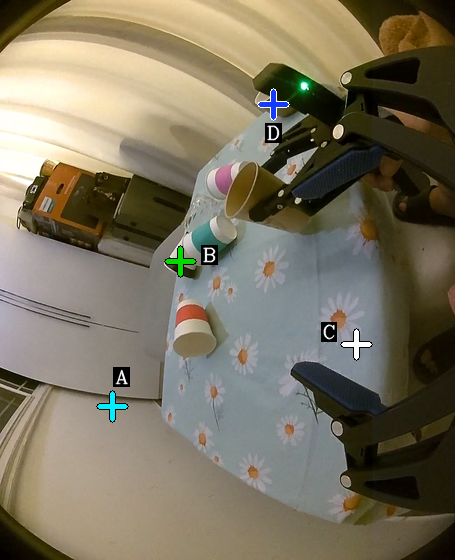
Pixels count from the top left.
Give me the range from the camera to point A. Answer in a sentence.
The distance between the camera and point A comes out to 105.2 cm.

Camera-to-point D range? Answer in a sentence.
From where the picture was taken, point D is about 32.9 cm away.

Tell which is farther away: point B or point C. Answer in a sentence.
For point B versus point C, the deeper object is point B.

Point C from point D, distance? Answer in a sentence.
Point C and point D are 44.6 cm apart.

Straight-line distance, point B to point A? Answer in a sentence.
From point B to point A it is 124.3 cm.

